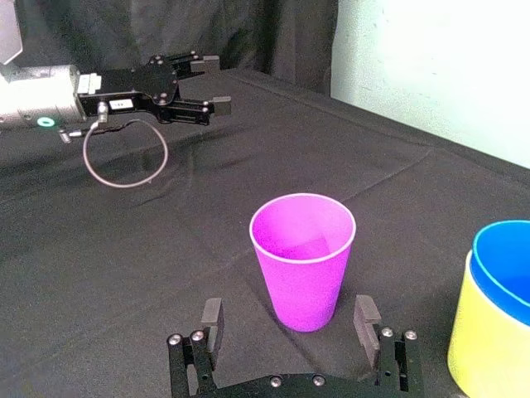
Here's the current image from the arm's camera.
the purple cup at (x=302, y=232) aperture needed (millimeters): 56
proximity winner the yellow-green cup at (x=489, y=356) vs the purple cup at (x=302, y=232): yellow-green cup
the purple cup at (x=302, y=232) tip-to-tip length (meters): 0.092
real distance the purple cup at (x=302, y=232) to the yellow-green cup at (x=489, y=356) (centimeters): 12.7
